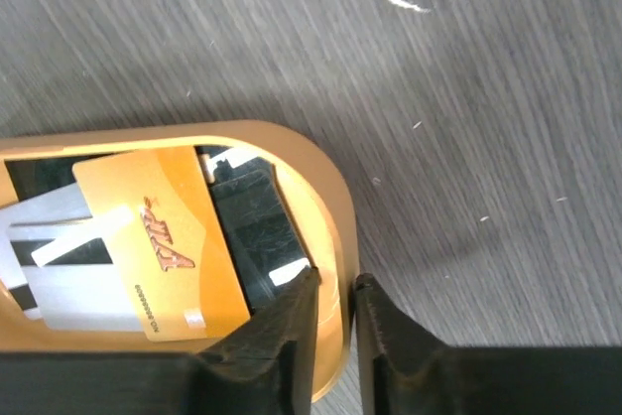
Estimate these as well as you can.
Sighting down the gripper, is the orange-tan card located at (169,254) within 0.051 meters of that line? No
How far ahead of the fingertips, along the approach axis, is the orange-tan card located at (169,254) in m? Use a full sentence. Along where the gripper points, the separation between its tips and the orange-tan card located at (169,254) is 0.022 meters.
